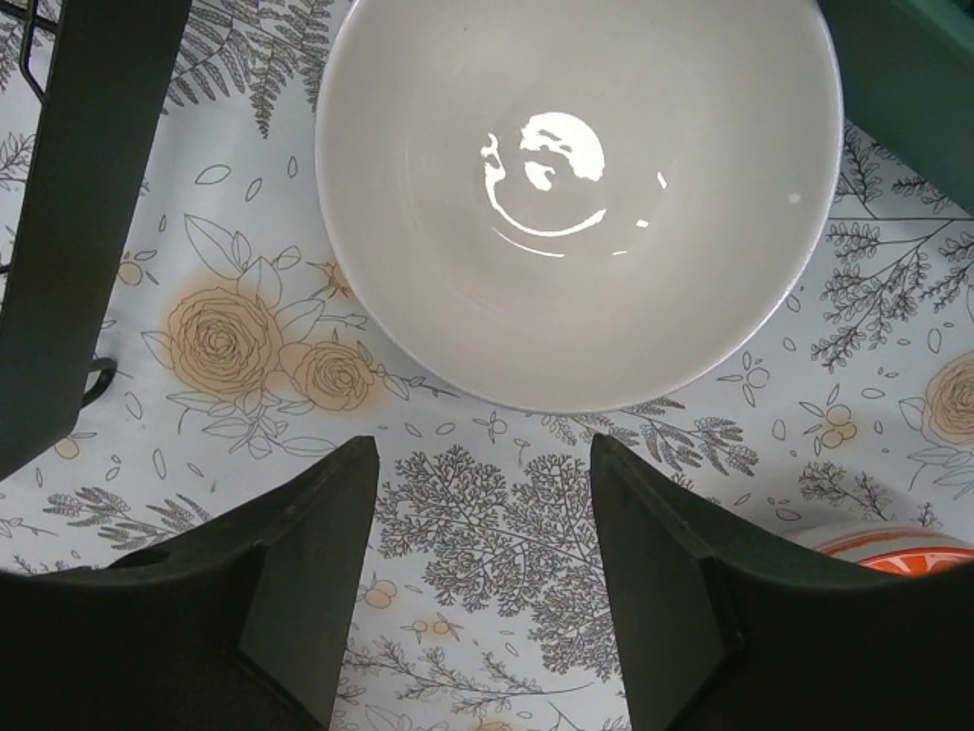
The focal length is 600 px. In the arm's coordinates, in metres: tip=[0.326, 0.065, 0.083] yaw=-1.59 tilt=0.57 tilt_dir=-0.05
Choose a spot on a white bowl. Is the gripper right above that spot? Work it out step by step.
White bowl: at (579, 183)
Spot straight below the gripper: (480, 367)
Gap right in the picture ~ 0.033 m
Gap up in the picture ~ 0.064 m
Picture right, in the arm's axes = (cos(yaw), sin(yaw)) = (cos(-1.59), sin(-1.59)) = (-0.019, -1.000)
Picture up, in the arm's axes = (-sin(yaw), cos(yaw)) = (1.000, -0.019)
Move = gap right * picture right + gap up * picture up = 0.033 * (-0.019, -1.000) + 0.064 * (1.000, -0.019) = (0.063, -0.034) m
Target = tip + move = (0.326, 0.065) + (0.063, -0.034) = (0.389, 0.031) m
Distance to move = sqrt(0.063**2 + (-0.034)**2) = 0.072 m
Lined up (within 0.02 m)? 0.072 >= 0.02, so no
